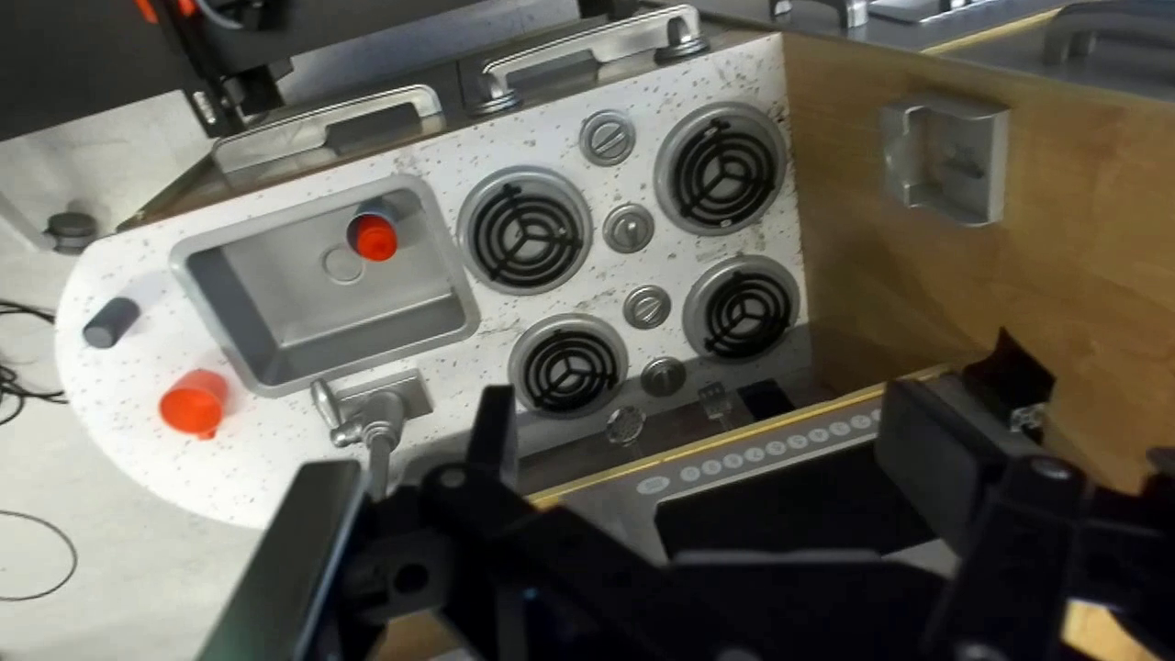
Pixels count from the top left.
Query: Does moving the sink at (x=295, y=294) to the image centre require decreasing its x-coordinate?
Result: no
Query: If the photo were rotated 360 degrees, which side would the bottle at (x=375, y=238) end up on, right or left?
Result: left
